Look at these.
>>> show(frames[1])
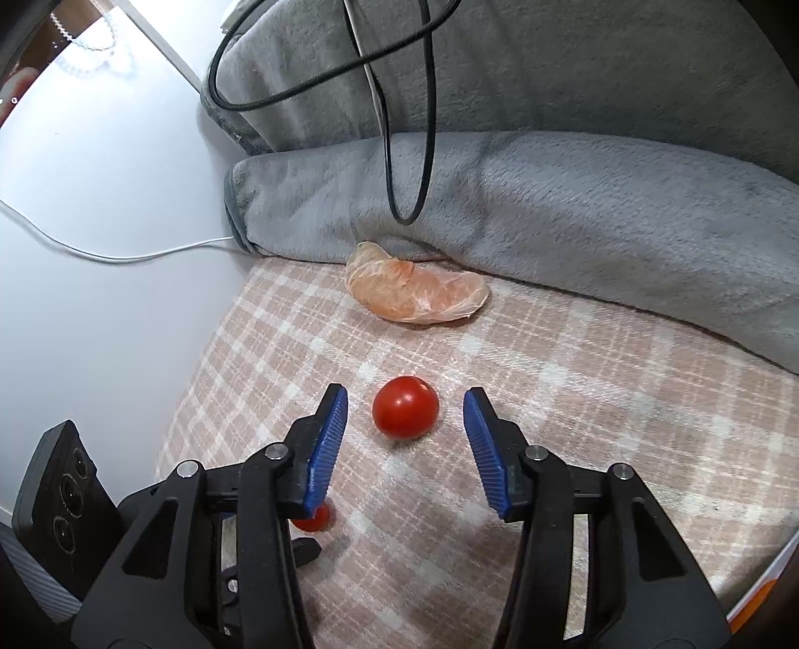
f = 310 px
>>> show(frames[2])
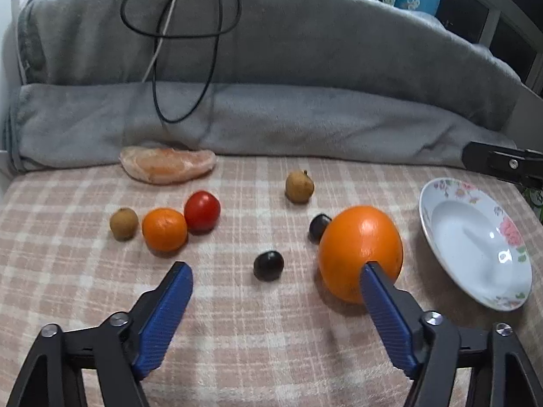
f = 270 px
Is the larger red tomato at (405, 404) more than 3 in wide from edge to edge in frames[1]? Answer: No.
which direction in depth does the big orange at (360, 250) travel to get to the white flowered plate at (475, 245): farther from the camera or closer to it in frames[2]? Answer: Farther.
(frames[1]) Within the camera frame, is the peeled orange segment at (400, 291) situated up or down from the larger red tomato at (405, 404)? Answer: Up.
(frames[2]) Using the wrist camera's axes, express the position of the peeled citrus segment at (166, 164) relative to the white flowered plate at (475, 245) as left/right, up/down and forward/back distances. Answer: Left by 13.3 in, then up by 3.5 in, then back by 0.3 in.
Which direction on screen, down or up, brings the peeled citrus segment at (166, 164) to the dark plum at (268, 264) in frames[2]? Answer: Down.
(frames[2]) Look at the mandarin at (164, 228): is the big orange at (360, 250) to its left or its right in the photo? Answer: Right.
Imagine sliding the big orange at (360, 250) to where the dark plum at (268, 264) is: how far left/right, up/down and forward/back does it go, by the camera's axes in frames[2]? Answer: Left by 2.3 in, then down by 0.6 in, then forward by 1.0 in.
